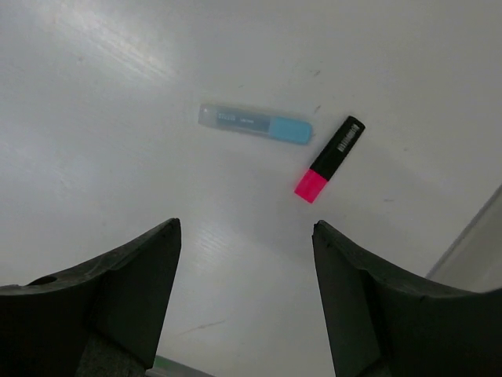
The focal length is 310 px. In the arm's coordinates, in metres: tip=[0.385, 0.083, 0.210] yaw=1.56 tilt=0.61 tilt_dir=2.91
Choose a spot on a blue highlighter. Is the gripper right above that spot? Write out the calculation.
Blue highlighter: pixel (288, 129)
Where the gripper would land: (226, 155)
Gap right in the picture ≈ 0.065 m
Gap up in the picture ≈ 0.029 m
Picture right, in the arm's axes = (cos(yaw), sin(yaw)) = (cos(1.56), sin(1.56)) = (0.011, 1.000)
Picture up, in the arm's axes = (-sin(yaw), cos(yaw)) = (-1.000, 0.011)
Move = gap right × picture right + gap up × picture up = 0.065 × (0.011, 1.000) + 0.029 × (-1.000, 0.011) = (-0.028, 0.065) m
New position = tip + move = (0.385, 0.083) + (-0.028, 0.065) = (0.357, 0.148) m
Distance to move = √((-0.028)² + 0.065²) = 0.071 m
Lined up (within 0.02 m)? 0.071 ≥ 0.02, so no
